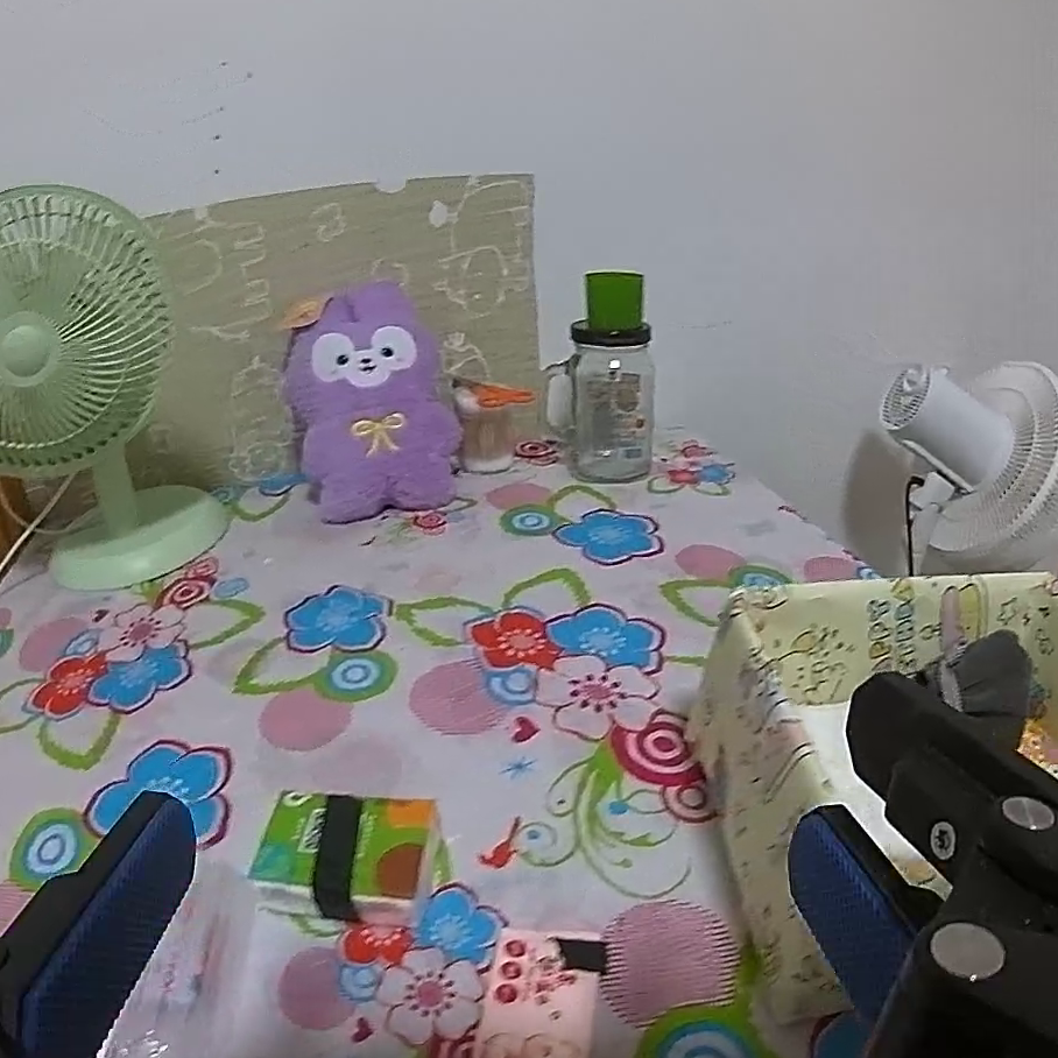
Operator: If a tool sweeps the purple plush toy rightward in the camera image, does the purple plush toy get closer to the green desk fan? Return JSON.
Robot: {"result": "no"}
Operator: To have a horizontal scan of the image reach the purple plush toy before the green desk fan, should it begin at the left or right edge? Return JSON.
Robot: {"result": "right"}
Operator: If someone said the green desk fan is farther from the camera than the purple plush toy, would they be wrong or right? Return JSON.
Robot: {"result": "wrong"}
